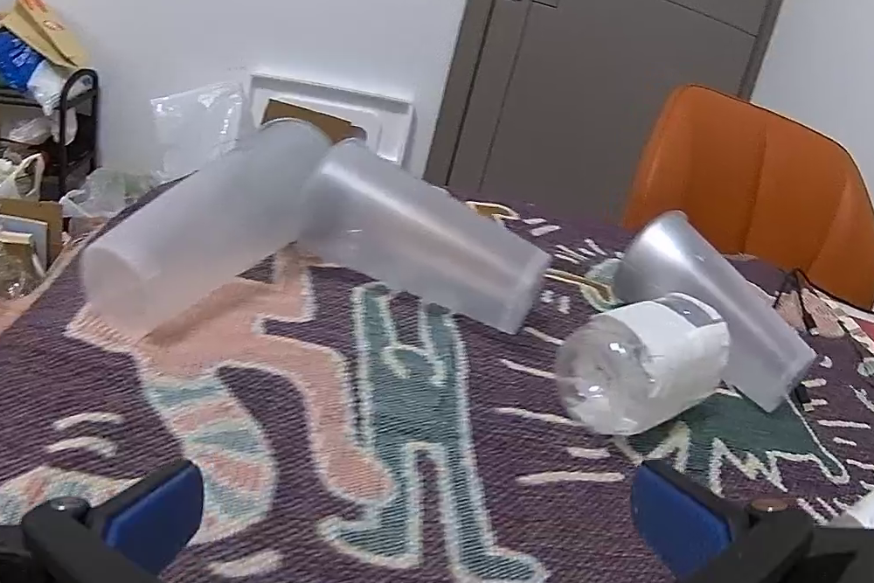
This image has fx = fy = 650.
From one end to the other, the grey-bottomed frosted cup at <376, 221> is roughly fifteen centimetres.
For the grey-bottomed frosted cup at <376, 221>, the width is six centimetres.
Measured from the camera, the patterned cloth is twenty-eight centimetres away.
